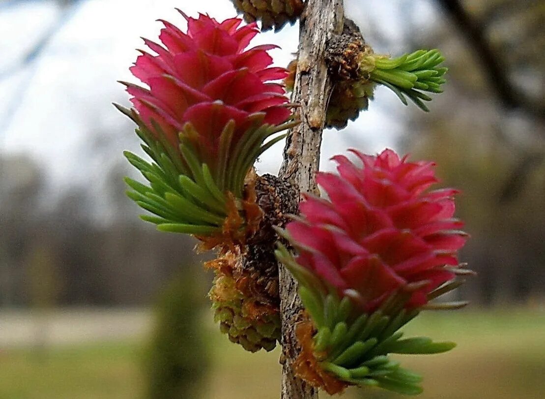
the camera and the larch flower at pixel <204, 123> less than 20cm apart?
yes
